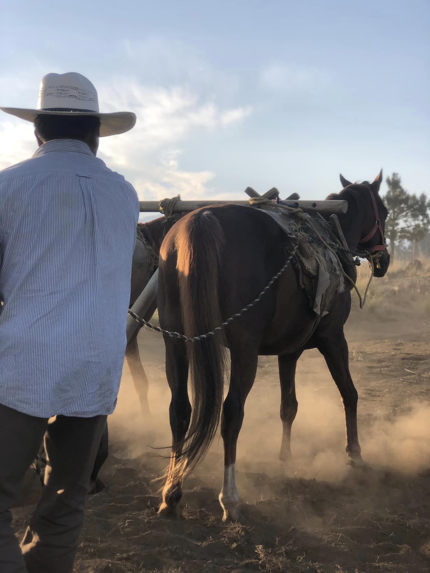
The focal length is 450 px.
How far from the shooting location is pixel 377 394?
19.5 feet

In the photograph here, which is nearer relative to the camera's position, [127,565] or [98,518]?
[127,565]

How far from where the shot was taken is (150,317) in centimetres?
473

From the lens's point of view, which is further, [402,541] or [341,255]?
[341,255]

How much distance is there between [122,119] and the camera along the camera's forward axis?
6.20ft

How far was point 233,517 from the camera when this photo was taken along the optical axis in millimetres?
2869

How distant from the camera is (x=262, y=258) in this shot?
3039mm

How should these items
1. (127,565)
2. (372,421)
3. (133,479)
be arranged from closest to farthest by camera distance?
(127,565) → (133,479) → (372,421)

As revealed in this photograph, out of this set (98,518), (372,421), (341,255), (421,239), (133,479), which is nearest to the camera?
(98,518)

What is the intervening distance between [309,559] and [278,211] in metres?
2.39

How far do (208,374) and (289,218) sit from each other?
59.6 inches

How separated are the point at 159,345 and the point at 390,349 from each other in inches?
182

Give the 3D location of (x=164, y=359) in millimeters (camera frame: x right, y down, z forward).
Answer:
(-936, 1353, 8328)

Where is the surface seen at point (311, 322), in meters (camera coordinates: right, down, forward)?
(0.77, 0.29, 3.56)

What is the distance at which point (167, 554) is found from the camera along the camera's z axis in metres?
2.47

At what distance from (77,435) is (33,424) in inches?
7.3

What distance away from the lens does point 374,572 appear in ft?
7.89

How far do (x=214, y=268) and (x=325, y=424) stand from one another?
3010 millimetres

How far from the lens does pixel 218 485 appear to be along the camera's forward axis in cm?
338

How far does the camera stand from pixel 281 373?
4.38m

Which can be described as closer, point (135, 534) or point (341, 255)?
point (135, 534)

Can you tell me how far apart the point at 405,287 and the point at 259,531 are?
47.9ft

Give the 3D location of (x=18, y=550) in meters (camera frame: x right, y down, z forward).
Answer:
(-0.62, 0.83, 1.40)
